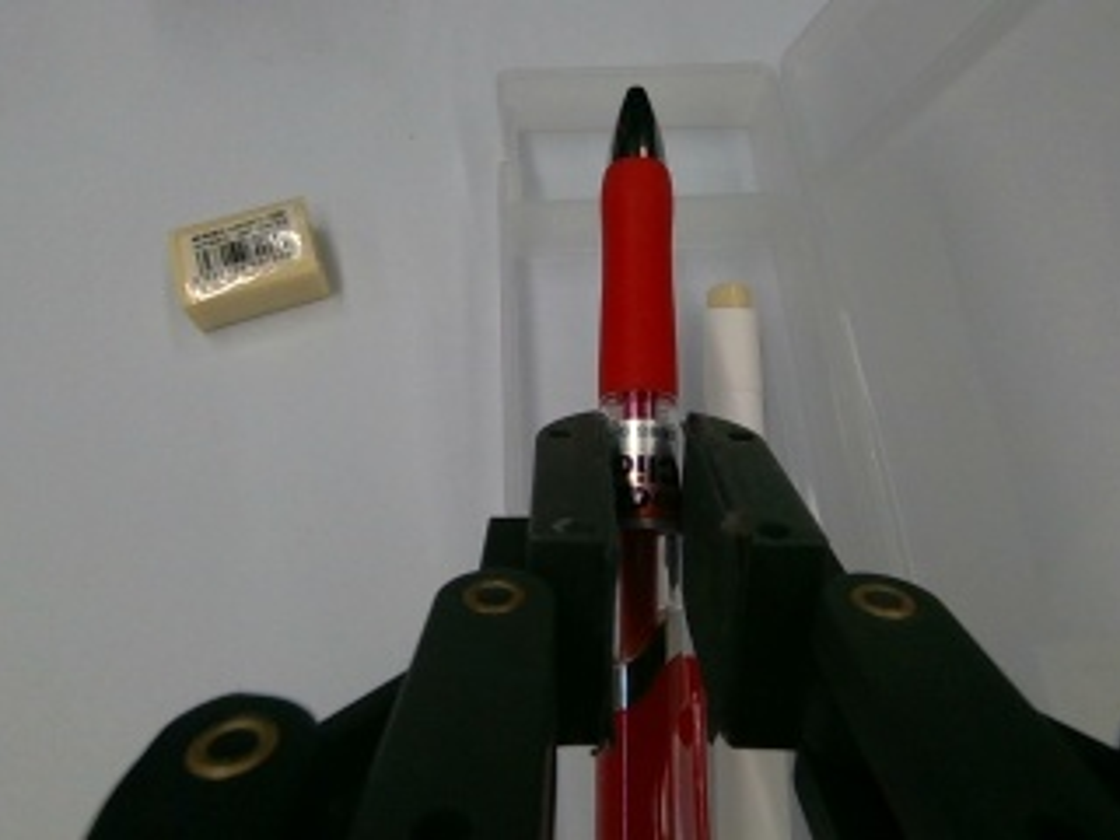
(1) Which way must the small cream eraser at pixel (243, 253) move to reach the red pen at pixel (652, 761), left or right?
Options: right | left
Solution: right
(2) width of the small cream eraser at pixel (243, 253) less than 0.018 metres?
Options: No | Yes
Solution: No
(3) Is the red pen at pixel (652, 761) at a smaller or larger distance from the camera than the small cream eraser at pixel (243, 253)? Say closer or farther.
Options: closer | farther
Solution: closer
